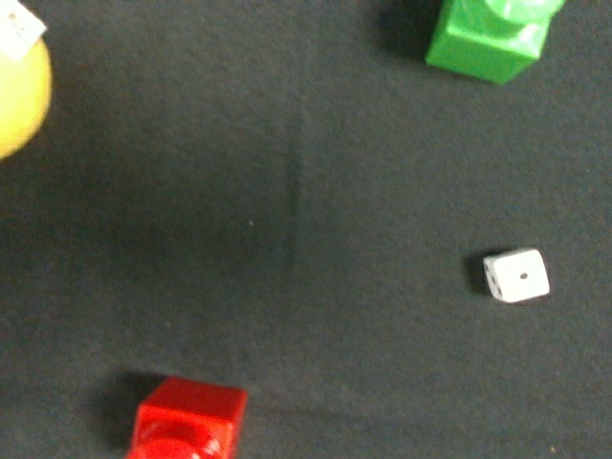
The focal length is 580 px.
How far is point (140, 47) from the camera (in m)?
0.226
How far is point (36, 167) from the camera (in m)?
0.228
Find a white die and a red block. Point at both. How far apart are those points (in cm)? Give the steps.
White die: pixel (517, 277), depth ≈ 20.9 cm
Red block: pixel (189, 420), depth ≈ 19.1 cm
Gap in the image plane ≈ 12.2 cm
Depth gap = 20.9 - 19.1 = 1.8 cm
Distance = sqrt(gap in the image plane^2 + depth gap^2) = sqrt(12.2^2 + 1.8^2) = 12.3 cm
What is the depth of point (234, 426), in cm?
19.7
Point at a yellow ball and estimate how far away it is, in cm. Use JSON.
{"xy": [26, 76], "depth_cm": 19.2}
